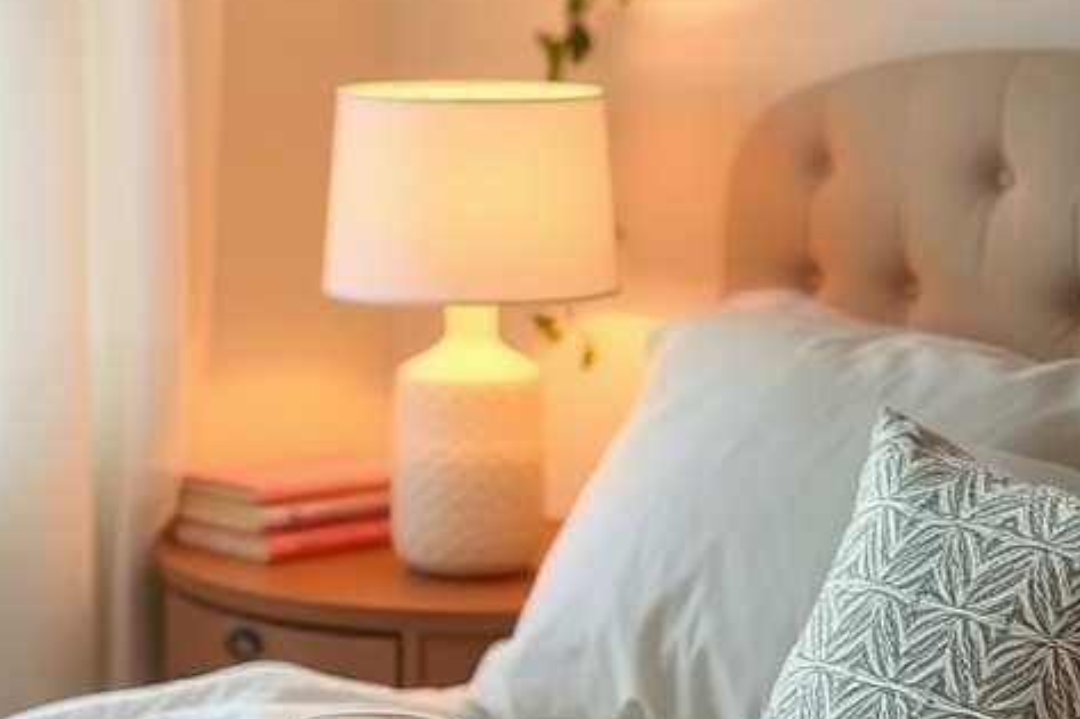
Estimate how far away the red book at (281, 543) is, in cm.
330.3
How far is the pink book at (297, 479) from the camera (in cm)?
334.4
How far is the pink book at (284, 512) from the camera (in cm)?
331.8
